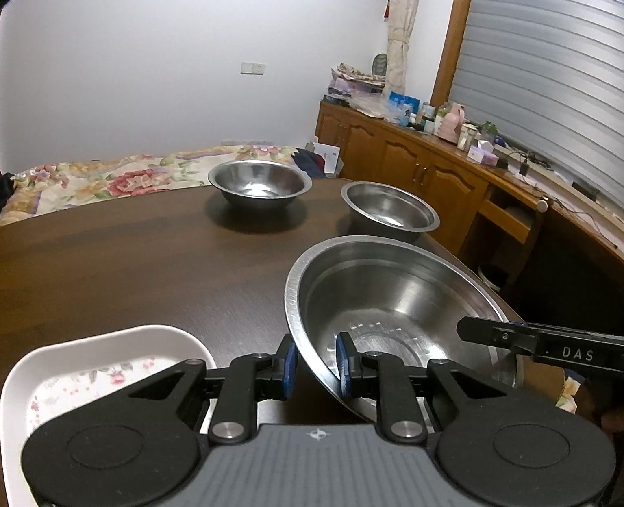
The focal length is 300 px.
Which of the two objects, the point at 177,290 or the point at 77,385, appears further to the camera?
the point at 177,290

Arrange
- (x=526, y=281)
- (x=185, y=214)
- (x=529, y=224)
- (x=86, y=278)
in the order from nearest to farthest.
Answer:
(x=86, y=278), (x=185, y=214), (x=526, y=281), (x=529, y=224)

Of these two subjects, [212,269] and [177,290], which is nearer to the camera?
[177,290]

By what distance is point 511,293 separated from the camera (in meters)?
0.701

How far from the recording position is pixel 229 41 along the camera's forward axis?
5.372 ft

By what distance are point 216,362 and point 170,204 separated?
0.826ft

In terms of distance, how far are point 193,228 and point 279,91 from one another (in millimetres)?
2062

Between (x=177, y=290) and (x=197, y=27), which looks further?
(x=197, y=27)

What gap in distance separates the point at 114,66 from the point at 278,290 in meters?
2.066

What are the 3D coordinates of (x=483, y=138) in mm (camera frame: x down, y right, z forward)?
(-636, 910, 1364)

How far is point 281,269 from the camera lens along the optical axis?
0.297m

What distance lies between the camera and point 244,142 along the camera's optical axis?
84.00 inches

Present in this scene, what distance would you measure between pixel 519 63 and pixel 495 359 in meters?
1.865

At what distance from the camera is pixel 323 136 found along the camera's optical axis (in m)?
2.239

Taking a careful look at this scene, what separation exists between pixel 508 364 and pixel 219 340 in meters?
0.208

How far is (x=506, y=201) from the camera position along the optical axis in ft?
3.812

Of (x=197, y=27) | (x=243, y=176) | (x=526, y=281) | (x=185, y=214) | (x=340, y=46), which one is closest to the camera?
(x=185, y=214)

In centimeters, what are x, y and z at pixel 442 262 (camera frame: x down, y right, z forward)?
(0.6, 10.6, 23.1)

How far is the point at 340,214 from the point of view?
1.381 feet

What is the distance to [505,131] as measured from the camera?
4.564ft

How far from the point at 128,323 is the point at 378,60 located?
2.533 meters

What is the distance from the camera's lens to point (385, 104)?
1838mm

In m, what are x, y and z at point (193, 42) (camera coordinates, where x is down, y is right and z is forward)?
(-1.404, -0.784, 1.528)
